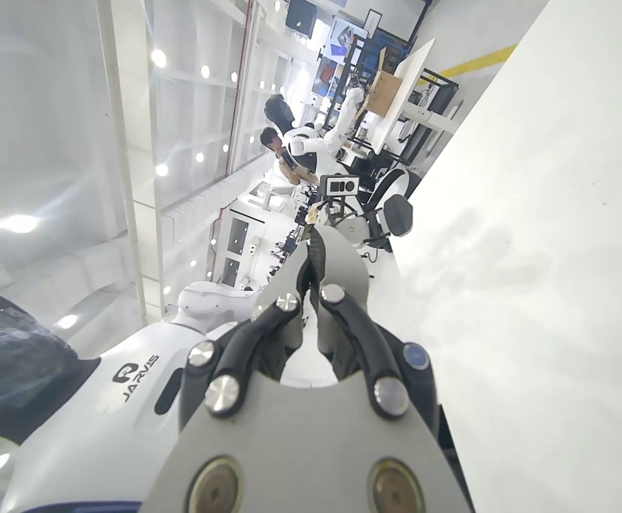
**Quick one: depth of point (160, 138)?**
3705 millimetres

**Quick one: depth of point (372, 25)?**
4114 millimetres

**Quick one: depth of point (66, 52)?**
2349 millimetres

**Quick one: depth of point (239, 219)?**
5760 millimetres

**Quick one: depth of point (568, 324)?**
206 millimetres

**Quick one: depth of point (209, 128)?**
4668 millimetres

